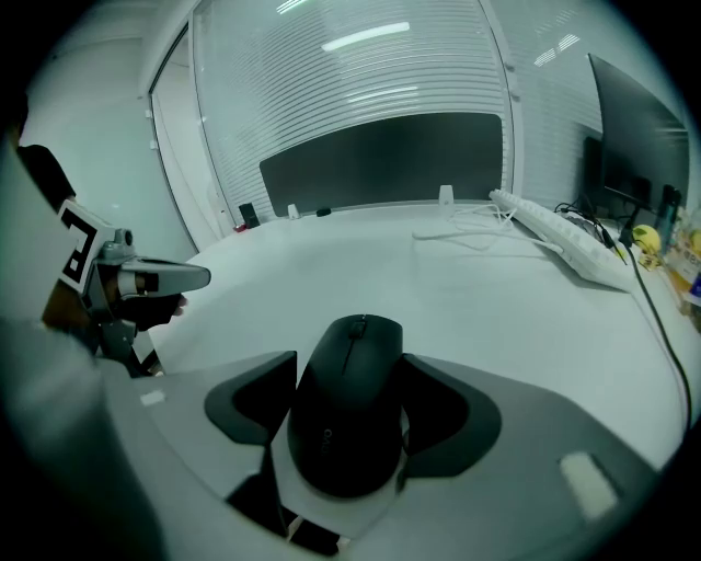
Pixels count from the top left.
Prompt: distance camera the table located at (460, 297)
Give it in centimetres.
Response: 14.0 centimetres or so.

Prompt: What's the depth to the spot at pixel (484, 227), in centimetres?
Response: That's 25.5 centimetres.

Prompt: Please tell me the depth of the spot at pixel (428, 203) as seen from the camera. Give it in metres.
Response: I'd estimate 0.431 metres.

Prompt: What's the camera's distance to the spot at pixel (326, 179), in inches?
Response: Close to 19.4 inches.

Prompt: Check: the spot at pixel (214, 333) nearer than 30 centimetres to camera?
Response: yep

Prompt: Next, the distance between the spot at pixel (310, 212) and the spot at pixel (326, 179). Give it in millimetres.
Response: That's roughly 142 millimetres.

